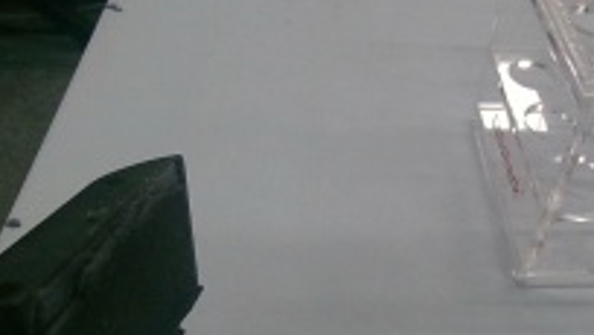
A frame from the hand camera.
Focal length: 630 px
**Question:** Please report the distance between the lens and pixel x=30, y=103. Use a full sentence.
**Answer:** Relative to the camera, pixel x=30, y=103 sits at a depth of 134.8 centimetres.

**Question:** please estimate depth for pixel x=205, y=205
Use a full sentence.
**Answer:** The distance between the lens and pixel x=205, y=205 is 21.4 centimetres.

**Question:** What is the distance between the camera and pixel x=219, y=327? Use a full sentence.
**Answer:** Pixel x=219, y=327 is at a depth of 18.1 centimetres.

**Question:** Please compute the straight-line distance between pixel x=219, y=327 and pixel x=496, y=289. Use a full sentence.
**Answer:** Taking depth into account, pixel x=219, y=327 and pixel x=496, y=289 are 8.2 centimetres apart.

